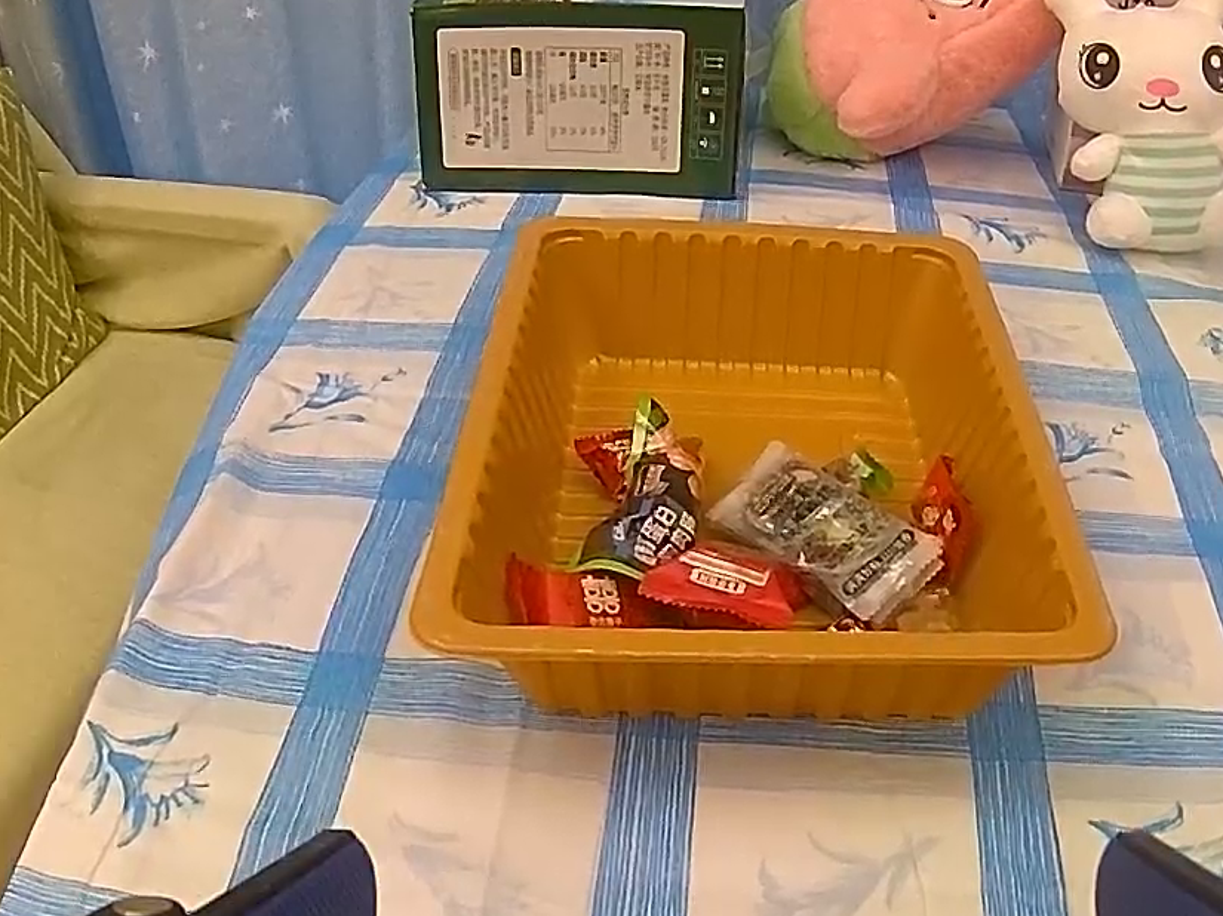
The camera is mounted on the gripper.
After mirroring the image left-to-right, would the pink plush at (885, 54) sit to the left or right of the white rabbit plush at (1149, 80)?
right
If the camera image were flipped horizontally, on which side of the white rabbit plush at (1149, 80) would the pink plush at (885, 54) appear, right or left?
right
